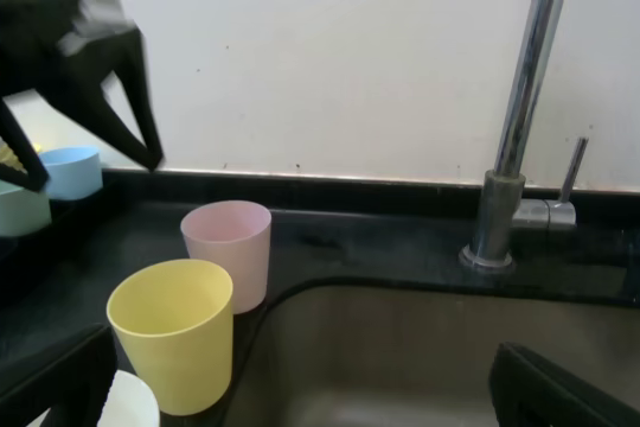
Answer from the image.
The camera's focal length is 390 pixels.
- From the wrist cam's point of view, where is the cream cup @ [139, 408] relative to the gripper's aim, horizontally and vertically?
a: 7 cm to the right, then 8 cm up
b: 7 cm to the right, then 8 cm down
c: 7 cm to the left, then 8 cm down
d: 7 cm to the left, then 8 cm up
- c
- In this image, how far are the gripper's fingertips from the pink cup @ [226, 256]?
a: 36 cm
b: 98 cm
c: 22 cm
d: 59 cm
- c
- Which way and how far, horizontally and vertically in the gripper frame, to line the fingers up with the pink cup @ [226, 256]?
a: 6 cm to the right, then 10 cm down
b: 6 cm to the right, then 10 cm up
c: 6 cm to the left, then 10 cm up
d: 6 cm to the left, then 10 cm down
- d
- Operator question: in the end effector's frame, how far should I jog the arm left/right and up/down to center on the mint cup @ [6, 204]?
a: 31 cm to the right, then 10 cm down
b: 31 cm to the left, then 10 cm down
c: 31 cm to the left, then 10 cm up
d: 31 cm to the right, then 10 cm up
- b
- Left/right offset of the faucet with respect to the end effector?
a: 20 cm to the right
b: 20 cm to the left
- a
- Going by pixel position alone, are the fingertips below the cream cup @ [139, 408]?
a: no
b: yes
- a
